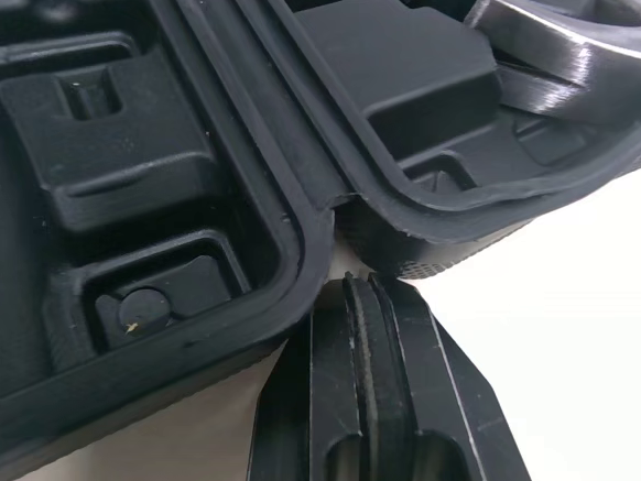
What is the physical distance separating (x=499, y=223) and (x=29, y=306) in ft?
0.281

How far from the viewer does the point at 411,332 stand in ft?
0.221

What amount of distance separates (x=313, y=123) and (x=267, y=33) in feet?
0.095

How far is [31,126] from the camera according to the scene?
8.6 cm

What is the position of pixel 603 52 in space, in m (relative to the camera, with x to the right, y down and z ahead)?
(0.068, -0.045, 0.101)

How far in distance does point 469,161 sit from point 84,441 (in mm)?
93

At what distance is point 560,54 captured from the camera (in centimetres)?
10.4

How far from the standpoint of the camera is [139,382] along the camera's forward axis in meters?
0.061

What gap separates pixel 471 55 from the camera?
0.342ft

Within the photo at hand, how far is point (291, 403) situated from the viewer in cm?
6.1

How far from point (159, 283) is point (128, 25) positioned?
0.067m

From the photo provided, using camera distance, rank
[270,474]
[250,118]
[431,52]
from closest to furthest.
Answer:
1. [270,474]
2. [250,118]
3. [431,52]

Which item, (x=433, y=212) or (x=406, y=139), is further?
(x=406, y=139)

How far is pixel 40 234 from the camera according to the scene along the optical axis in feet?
0.265

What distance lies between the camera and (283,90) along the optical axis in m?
0.087

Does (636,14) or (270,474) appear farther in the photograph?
(636,14)

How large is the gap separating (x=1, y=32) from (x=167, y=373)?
3.83 inches

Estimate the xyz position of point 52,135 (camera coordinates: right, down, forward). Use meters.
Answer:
(-0.053, -0.021, 0.086)

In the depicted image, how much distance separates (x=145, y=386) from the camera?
61 millimetres

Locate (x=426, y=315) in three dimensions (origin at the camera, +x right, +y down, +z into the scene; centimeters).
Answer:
(1.8, 1.3, 7.1)

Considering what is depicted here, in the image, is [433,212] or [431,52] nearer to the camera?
[433,212]

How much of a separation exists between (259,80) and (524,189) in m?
0.057

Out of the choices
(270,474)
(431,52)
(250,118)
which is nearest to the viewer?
(270,474)
